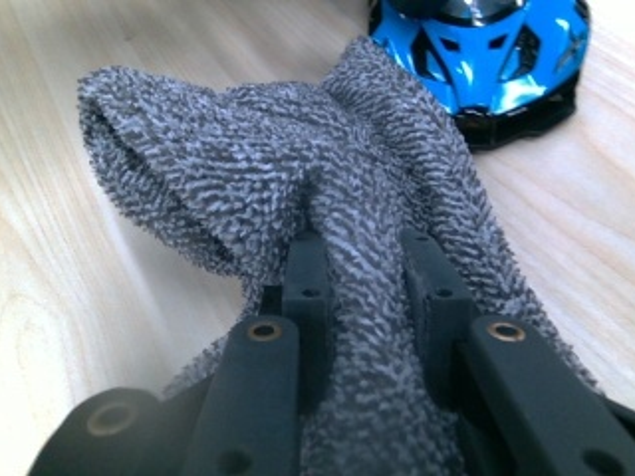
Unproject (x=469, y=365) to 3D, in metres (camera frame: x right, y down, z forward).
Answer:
(0.023, 0.019, 0.065)

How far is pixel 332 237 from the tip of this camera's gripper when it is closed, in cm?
2.9

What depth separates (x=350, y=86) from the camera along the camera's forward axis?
10.8cm

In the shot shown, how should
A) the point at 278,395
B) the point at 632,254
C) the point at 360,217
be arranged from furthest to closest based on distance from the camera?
the point at 632,254, the point at 360,217, the point at 278,395

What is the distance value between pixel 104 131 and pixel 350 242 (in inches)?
2.31

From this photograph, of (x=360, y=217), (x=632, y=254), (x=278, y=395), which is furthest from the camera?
(x=632, y=254)

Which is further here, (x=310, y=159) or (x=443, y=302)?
(x=310, y=159)

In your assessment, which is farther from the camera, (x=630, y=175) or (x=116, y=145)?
(x=630, y=175)

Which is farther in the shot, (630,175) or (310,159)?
(630,175)

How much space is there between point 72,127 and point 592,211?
19.1cm

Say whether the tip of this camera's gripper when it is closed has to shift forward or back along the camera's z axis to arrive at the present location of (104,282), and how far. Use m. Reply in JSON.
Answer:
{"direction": "forward", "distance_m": 0.026}

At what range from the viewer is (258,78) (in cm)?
17.1

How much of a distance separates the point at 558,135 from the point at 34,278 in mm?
178

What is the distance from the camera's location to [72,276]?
0.465ft

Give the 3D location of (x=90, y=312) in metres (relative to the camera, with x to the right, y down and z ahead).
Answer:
(-0.071, 0.023, 0.135)

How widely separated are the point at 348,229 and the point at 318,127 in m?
0.027

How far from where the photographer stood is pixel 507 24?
13.0cm

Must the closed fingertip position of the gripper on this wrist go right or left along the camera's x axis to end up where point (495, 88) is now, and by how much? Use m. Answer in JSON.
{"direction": "right", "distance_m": 0.042}

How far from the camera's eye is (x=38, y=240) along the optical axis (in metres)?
0.152

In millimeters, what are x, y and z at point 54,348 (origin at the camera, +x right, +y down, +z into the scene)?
(-80, 34, 131)

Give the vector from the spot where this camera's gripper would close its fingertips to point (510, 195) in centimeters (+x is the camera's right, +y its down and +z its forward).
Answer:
(4.9, -1.9, 1.7)

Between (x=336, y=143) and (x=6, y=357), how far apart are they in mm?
121

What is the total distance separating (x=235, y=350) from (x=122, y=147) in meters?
0.056

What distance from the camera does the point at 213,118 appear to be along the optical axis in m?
0.093

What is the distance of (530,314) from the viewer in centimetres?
8.6

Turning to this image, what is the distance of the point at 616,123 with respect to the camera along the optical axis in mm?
135

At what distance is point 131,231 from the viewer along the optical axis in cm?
14.7
